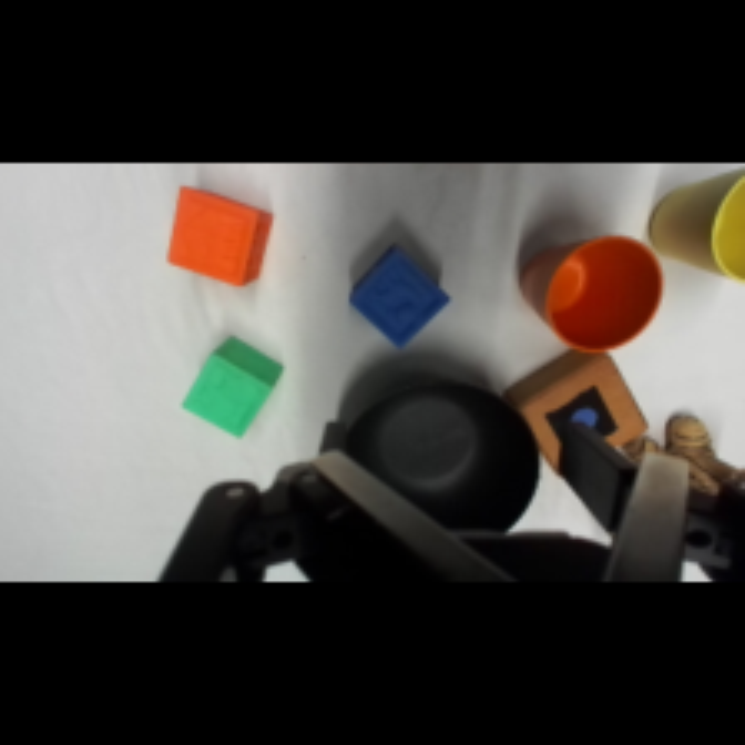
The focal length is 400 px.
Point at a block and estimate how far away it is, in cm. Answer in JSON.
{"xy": [221, 237], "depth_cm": 28.4}
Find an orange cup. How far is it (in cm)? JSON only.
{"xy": [600, 297], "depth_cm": 32.6}
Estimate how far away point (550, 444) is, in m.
0.358
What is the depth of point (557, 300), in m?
0.349
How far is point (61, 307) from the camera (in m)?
0.353
